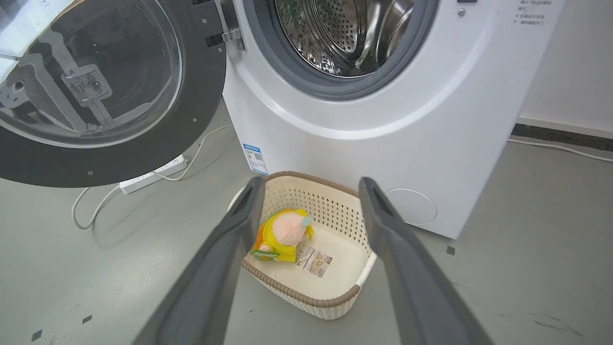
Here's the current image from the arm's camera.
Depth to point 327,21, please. approximately 28.8 in
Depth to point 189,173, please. approximately 35.1 in
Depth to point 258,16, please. approximately 17.8 in
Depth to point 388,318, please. approximately 17.5 in
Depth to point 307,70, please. approximately 19.5 in
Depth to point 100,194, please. approximately 34.0 in
